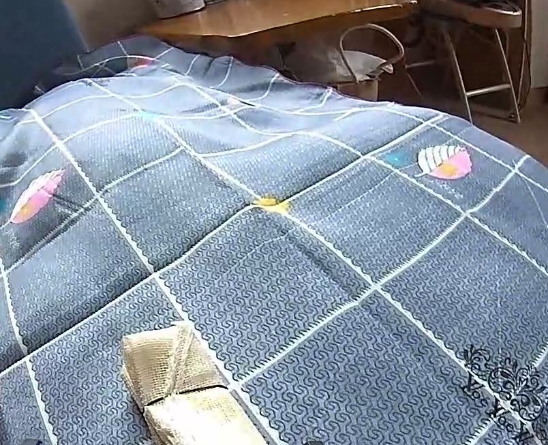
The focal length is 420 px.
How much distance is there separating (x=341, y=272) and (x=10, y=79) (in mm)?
740

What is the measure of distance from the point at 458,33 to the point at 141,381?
1812 millimetres

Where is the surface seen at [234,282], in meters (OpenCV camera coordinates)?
(-0.026, 0.039, 0.268)

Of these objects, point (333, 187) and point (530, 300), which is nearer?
point (530, 300)

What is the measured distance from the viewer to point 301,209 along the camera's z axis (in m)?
0.32

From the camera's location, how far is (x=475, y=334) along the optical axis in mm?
222

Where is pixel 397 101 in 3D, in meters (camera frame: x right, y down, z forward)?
(0.311, -0.306, 0.979)

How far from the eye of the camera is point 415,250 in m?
0.28

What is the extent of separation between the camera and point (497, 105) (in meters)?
1.55

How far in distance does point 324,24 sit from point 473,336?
2.270 feet

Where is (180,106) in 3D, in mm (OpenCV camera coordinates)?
(-111, -152, 518)

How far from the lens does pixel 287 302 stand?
25.1 cm

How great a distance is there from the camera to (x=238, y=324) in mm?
245

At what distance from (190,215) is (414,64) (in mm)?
1529

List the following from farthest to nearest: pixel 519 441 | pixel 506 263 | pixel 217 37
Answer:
pixel 217 37, pixel 506 263, pixel 519 441

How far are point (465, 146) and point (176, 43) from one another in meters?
0.67

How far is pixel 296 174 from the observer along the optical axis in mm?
356

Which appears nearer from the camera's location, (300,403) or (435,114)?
(300,403)

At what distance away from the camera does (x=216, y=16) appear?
2.940 ft

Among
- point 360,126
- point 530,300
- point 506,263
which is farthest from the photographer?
point 360,126

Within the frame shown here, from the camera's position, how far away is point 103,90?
525 mm

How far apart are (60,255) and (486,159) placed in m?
0.39

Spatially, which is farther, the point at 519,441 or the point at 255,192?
the point at 255,192
